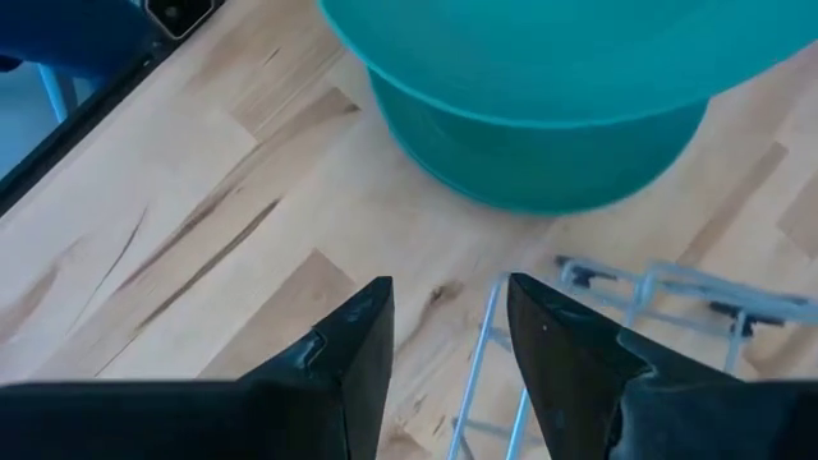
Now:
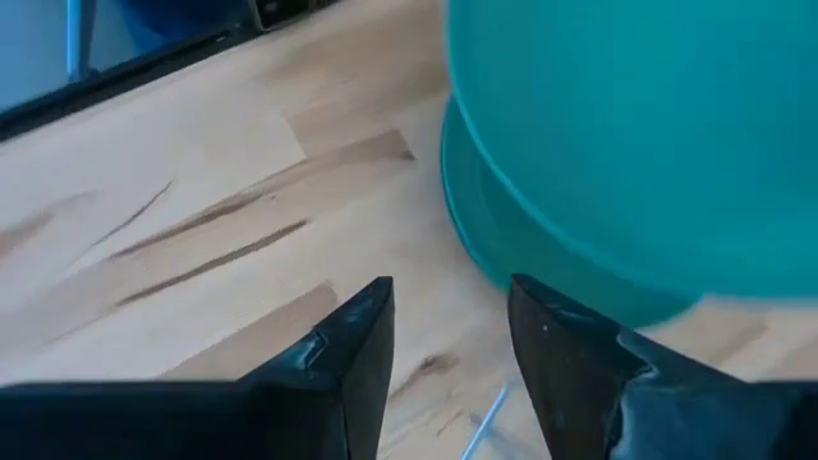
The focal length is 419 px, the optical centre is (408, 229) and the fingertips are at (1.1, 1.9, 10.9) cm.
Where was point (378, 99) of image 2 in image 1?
[305, 63]
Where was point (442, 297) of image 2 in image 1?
[429, 229]
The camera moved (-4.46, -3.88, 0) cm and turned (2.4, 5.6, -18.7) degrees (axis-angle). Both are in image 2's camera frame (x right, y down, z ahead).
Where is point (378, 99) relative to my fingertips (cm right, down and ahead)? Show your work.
Match in image 1: (305, 63)
Lens distortion: small
Without the rotation = (305, 63) rotated by (-2.4, -5.6, 18.7) degrees = (320, 48)
Parallax in x = 320 - 378 = -58 px
Pixels from centre = 320 - 408 = -88 px
Depth = (focal length · move right - pixels from centre · move ahead) / parallax = (419 · (-4.46) - (-88) · 0) / (-58) = (-1868.74 - 0) / (-58) = -1868.74 / (-58) = 32.2 cm
Right of the camera = (x - centre x) · depth / focal length = (378 - 408) · 32.2 / 419 = -2.3 cm
Down from the camera = (y - centre y) · depth / focal length = (99 - 229) · 32.2 / 419 = -10.0 cm
From the fingertips = (right, down, depth) - fingertips = (-2.3, -10.0, 32.2) - (1.1, 1.9, 10.9) = (-3.4, -11.9, 21.3) cm
Is that point where the fingertips would close? no
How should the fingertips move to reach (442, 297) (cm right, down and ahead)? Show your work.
Match in image 1: (429, 229)
Lens distortion: small
Without the rotation = (429, 229) rotated by (-2.4, -5.6, 18.7) degrees = (385, 246)
Parallax in x = 385 - 442 = -57 px
Pixels from centre = 385 - 408 = -23 px
Depth = (focal length · move right - pixels from centre · move ahead) / parallax = (419 · (-4.46) - (-23) · 0) / (-57) = (-1868.74 - 0) / (-57) = -1868.74 / (-57) = 32.8 cm
Right of the camera = (x - centre x) · depth / focal length = (442 - 408) · 32.8 / 419 = 2.7 cm
Down from the camera = (y - centre y) · depth / focal length = (297 - 229) · 32.8 / 419 = 5.3 cm
From the fingertips = (right, down, depth) - fingertips = (2.7, 5.3, 32.8) - (1.1, 1.9, 10.9) = (1.6, 3.4, 21.9) cm
Is that point where the fingertips would close? no
